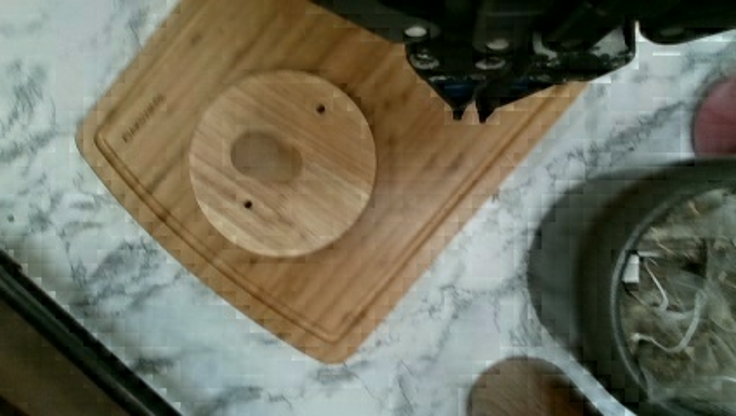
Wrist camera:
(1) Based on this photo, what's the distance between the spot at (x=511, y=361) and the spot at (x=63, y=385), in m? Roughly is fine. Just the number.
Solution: 0.33
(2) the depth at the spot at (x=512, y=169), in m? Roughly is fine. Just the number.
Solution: 0.41
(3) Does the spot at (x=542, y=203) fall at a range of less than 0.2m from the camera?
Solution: nope
